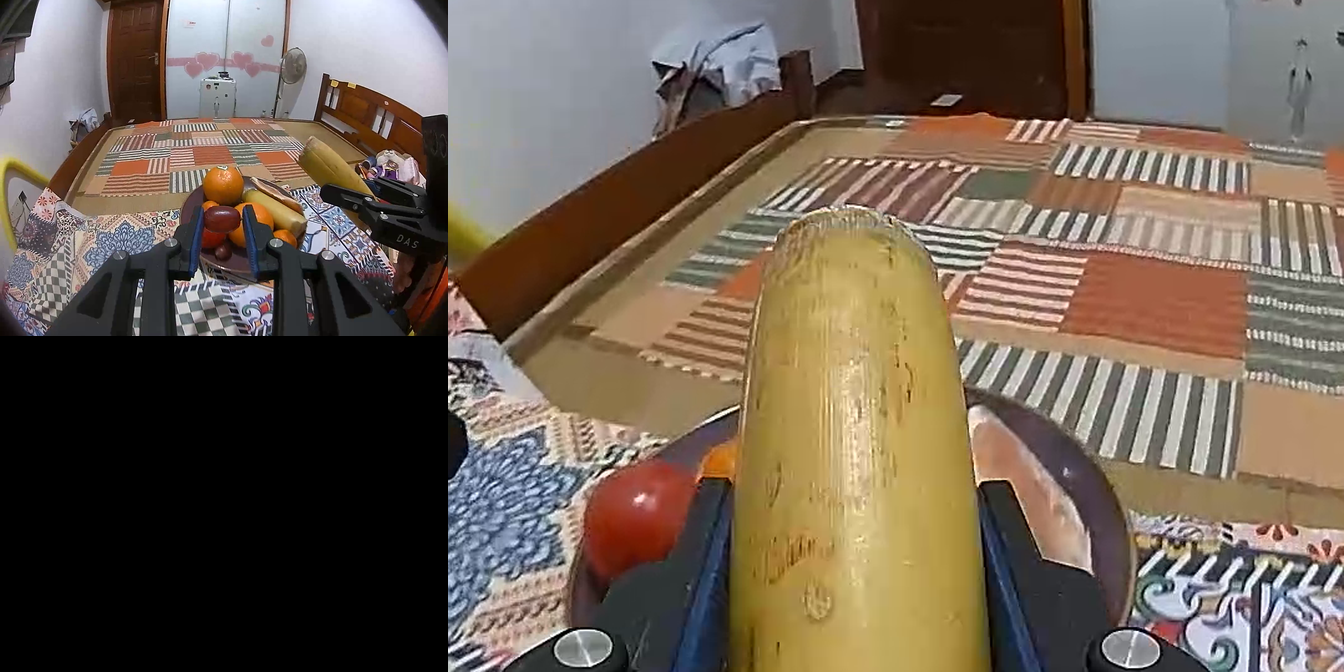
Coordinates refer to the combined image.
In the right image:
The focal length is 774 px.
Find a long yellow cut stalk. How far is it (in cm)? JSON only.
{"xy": [856, 561], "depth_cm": 8.7}
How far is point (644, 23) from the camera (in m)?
1.869
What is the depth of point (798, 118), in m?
1.399
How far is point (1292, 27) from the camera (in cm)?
132.5
